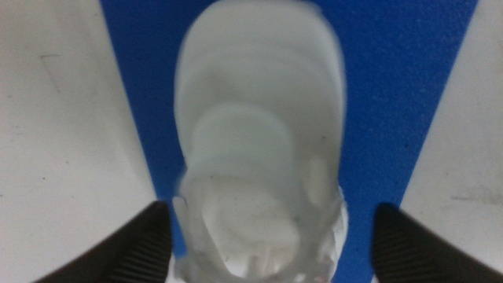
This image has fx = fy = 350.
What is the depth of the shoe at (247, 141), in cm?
13.4
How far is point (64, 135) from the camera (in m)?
0.15
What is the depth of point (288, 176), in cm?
13.5
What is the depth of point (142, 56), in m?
0.12
